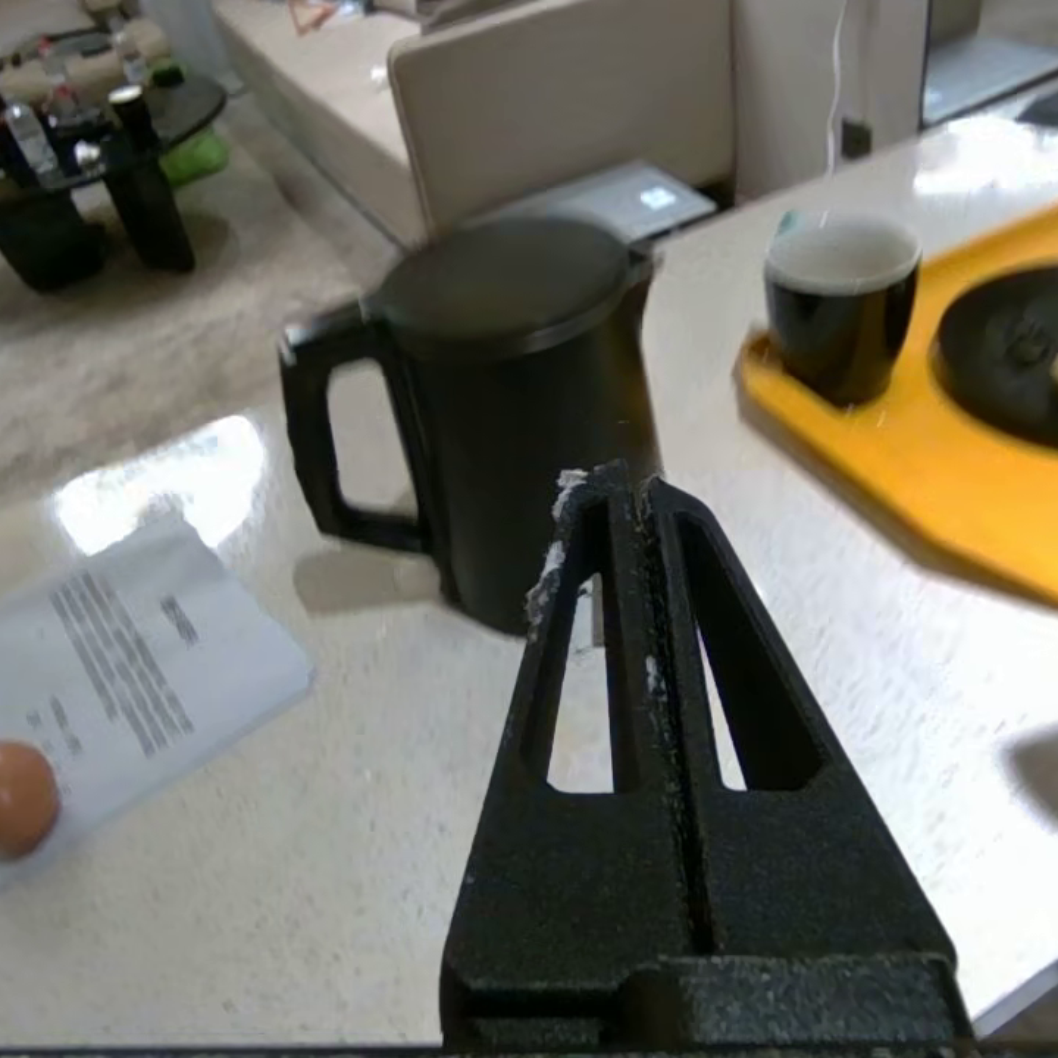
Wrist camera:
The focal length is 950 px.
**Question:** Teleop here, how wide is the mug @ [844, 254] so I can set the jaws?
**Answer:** 88 millimetres.

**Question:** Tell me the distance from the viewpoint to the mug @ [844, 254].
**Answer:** 607 millimetres.

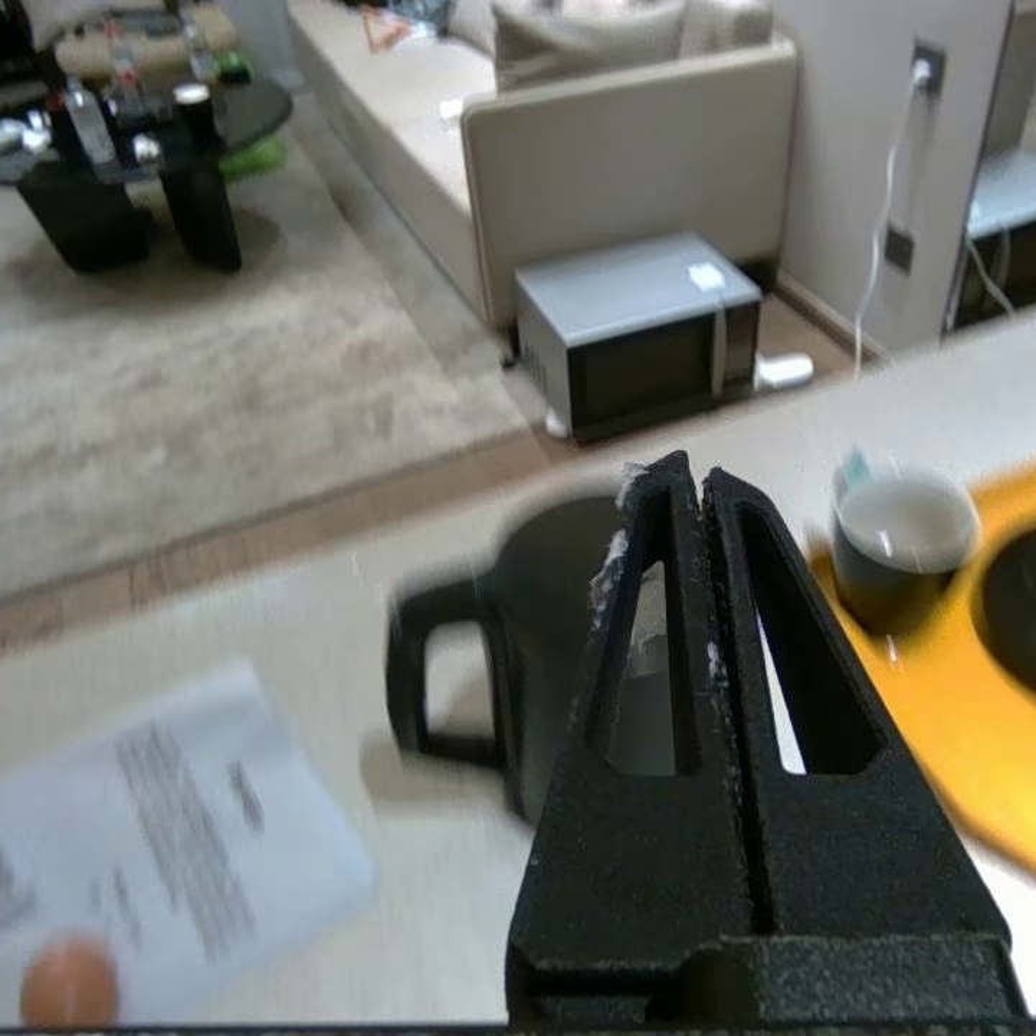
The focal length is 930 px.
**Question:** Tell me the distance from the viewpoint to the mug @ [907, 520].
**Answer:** 647 millimetres.

